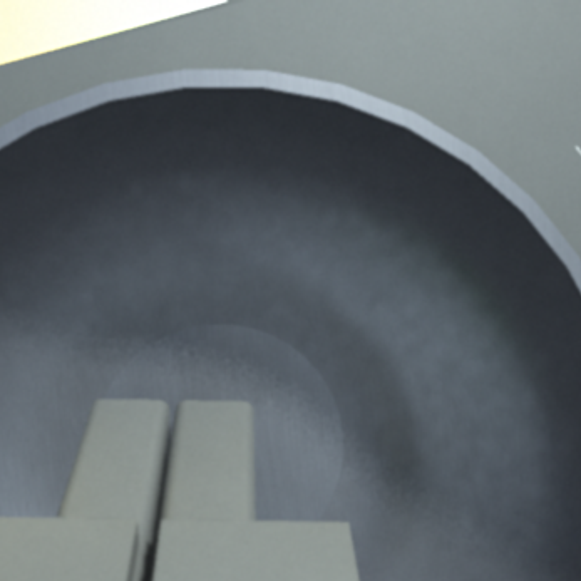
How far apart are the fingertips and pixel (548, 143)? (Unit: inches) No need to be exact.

5 inches

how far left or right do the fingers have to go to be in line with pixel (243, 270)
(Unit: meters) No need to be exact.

right: 0.01 meters

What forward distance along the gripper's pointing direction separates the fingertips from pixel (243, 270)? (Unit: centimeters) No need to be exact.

6 centimeters

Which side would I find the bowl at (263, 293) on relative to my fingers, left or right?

right

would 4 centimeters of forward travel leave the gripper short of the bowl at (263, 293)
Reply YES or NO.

YES

